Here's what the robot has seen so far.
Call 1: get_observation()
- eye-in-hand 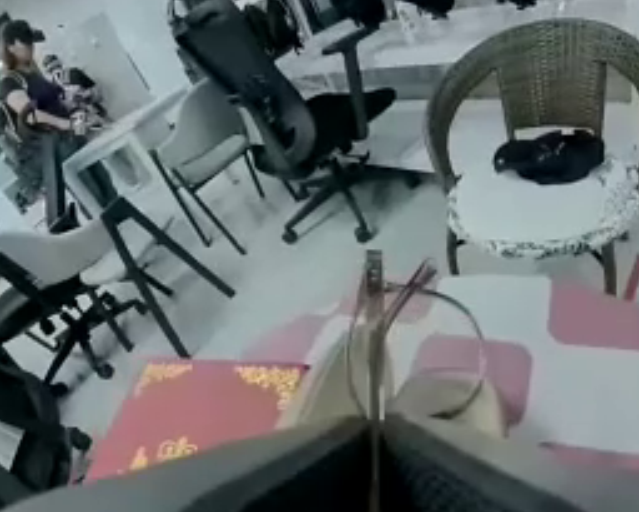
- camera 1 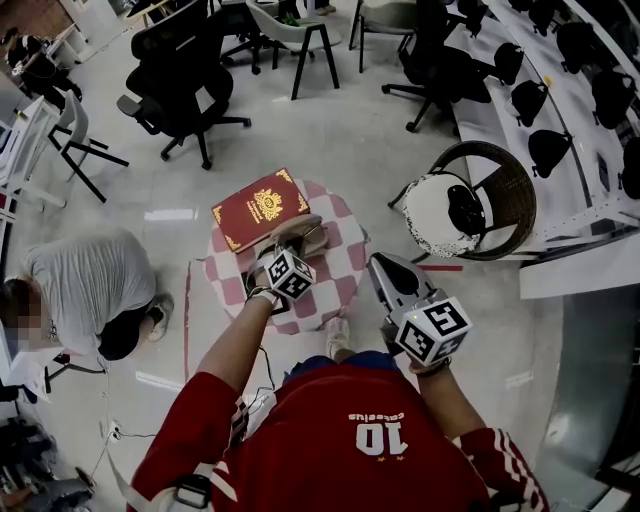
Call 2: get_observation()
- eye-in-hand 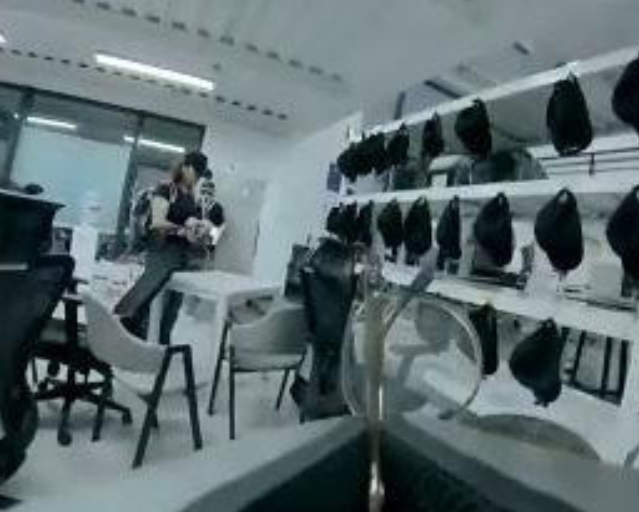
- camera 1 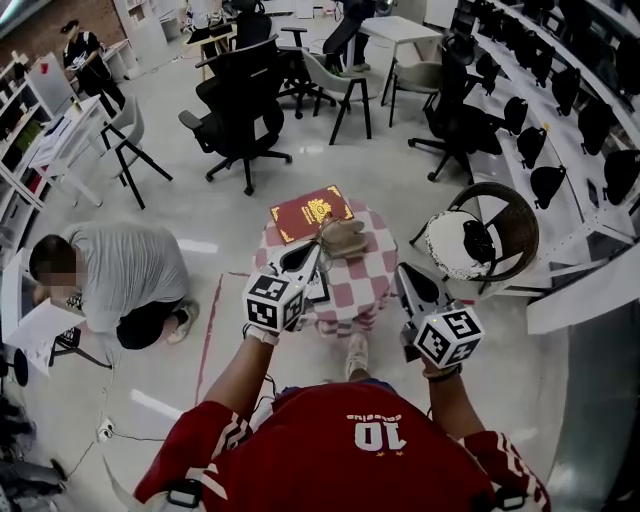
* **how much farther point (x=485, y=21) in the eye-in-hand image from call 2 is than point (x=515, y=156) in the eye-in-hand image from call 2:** 0.63 m.
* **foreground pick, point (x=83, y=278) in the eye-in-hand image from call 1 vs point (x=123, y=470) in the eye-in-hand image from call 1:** Point (x=123, y=470) in the eye-in-hand image from call 1.
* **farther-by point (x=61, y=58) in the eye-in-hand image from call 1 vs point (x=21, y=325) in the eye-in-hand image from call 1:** 1.97 m.
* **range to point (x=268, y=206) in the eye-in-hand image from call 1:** 2.14 m.
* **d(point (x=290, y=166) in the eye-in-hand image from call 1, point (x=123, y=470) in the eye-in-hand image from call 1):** 1.24 m.
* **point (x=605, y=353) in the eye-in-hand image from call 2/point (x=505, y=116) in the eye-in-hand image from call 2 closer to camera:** Point (x=505, y=116) in the eye-in-hand image from call 2.
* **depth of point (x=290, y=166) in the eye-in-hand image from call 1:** 1.38 m.
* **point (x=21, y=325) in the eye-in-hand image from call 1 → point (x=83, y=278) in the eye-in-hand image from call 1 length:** 0.39 m.
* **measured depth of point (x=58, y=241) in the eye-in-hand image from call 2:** 4.28 m.
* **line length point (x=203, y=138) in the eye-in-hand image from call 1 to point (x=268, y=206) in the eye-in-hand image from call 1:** 0.66 m.
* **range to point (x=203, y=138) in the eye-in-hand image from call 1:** 1.55 m.
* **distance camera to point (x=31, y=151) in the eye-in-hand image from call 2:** 4.01 m.
